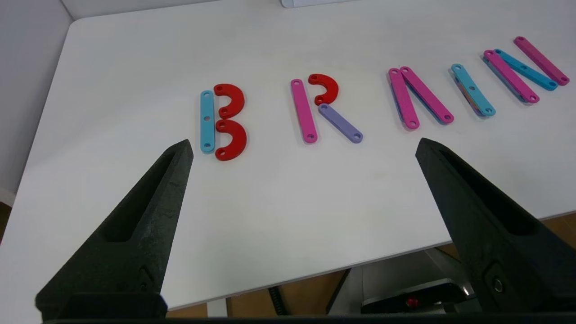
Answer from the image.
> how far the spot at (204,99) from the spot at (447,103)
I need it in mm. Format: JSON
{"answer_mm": 380}
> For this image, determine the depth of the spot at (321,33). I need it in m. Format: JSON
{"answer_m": 0.554}
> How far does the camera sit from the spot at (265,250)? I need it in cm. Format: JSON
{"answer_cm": 33.7}
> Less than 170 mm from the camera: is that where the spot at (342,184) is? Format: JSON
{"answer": false}
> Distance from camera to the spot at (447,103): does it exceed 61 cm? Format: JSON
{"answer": false}
